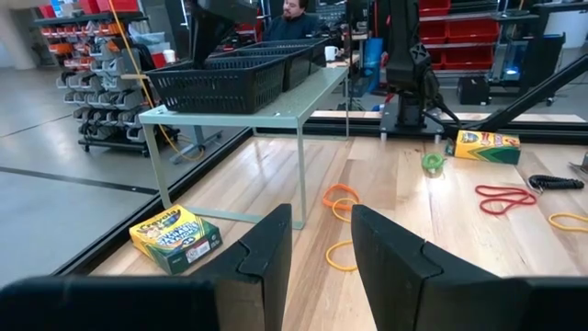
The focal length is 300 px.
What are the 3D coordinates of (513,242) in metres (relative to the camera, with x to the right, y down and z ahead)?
(0.250, 0.085, 0.340)

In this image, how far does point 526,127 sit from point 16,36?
6500 millimetres

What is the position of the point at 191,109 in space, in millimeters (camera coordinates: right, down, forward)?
(-132, -73, 373)

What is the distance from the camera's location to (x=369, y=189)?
1.530ft

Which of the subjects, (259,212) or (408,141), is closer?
(259,212)

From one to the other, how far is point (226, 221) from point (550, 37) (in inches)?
145.37

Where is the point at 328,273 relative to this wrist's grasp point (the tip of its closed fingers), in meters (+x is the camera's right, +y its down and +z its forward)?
(0.025, 0.096, 0.214)

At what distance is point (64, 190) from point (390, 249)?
2926mm

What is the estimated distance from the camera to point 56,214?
79.91 inches

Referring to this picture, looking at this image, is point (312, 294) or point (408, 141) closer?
point (312, 294)

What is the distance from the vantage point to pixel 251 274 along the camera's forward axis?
0.06 meters

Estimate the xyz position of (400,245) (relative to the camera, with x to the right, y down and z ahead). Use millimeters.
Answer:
(25, 19, 72)

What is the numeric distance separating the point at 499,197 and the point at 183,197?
483 millimetres

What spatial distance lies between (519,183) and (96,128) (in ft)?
11.12

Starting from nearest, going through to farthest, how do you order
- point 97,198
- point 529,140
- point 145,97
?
point 529,140, point 97,198, point 145,97

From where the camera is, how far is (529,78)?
294.9cm

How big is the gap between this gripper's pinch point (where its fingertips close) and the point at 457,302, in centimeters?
6.4

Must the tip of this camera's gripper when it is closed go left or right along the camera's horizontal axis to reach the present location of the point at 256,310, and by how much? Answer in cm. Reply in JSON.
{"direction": "left", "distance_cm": 1.8}

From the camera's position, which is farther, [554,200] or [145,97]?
[145,97]

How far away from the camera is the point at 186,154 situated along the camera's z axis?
274.8 cm

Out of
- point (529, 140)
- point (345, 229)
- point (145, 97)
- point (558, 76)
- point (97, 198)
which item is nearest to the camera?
point (345, 229)

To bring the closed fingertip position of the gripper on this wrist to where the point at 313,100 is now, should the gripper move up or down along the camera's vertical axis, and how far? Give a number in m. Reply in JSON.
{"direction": "up", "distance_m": 0.107}

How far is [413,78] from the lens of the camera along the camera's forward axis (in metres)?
0.55

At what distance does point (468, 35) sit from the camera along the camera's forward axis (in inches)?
130.70

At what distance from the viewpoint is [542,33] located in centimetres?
287.0

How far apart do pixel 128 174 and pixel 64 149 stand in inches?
49.43

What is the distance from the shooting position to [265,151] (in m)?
0.64
